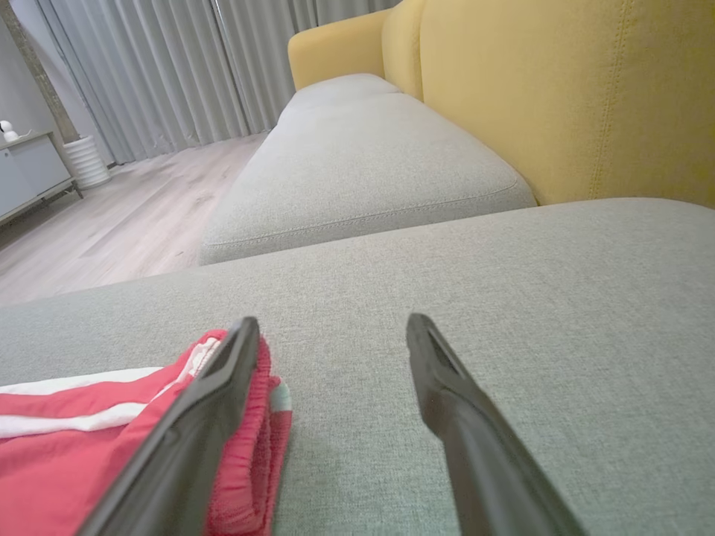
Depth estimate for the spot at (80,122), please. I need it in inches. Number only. 123.7
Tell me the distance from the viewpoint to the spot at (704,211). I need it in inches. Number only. 14.7
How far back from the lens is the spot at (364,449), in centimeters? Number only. 18.0
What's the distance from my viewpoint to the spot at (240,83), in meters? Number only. 3.322
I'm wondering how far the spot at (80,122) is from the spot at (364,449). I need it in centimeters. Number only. 411.4
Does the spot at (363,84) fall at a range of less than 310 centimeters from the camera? Yes.
